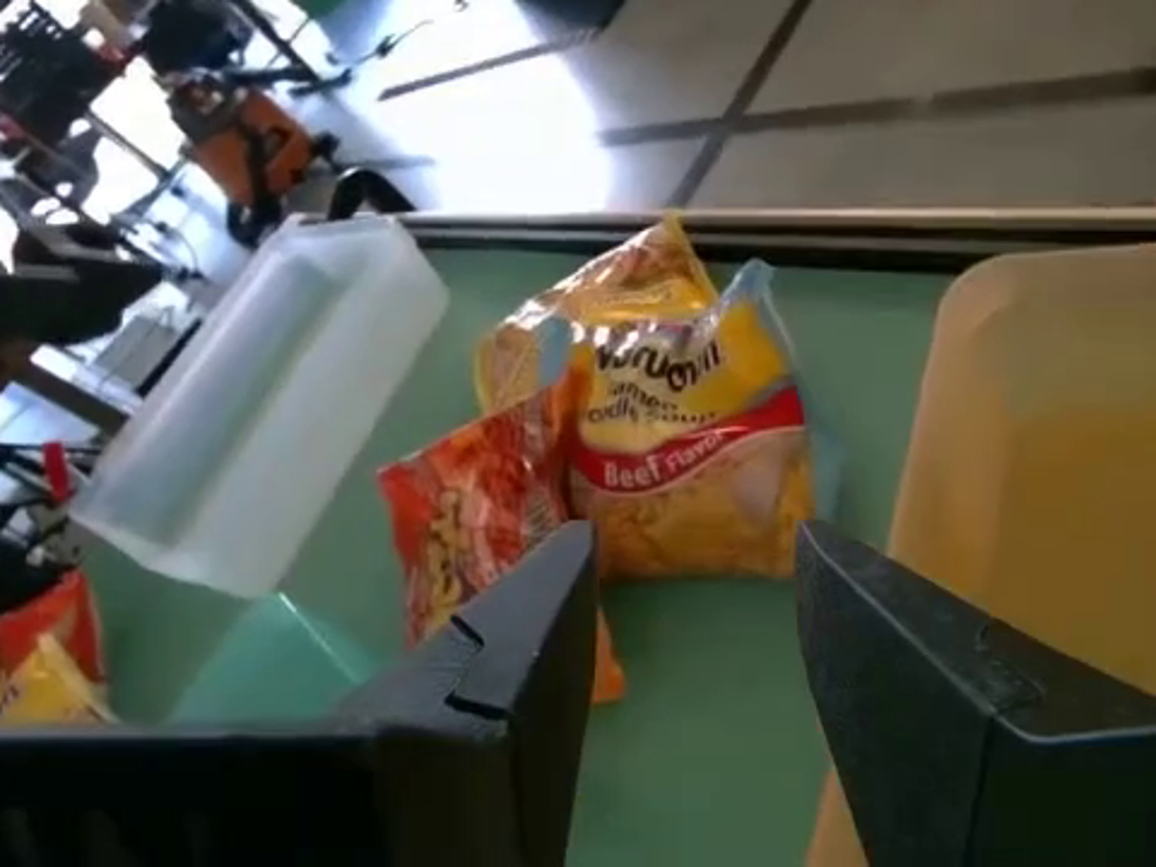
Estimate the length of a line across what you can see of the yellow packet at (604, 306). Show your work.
Real span ≈ 13.3 cm
Opposite edges: (474, 377), (695, 258)
Apparent span = sqrt((695 - 474)^2 + (377 - 258)^2) = 251 px
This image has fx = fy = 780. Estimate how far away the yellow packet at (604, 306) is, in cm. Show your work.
Distance from the camera = focal length * real span / apparent span = 780 * 13.3 / 251 = 41.3 cm
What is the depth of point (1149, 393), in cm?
25.1
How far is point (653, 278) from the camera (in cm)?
38.6
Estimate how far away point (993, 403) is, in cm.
26.3
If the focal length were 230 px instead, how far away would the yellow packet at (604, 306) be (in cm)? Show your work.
Distance from the camera = focal length * real span / apparent span = 230 * 13.3 / 251 = 12.2 cm
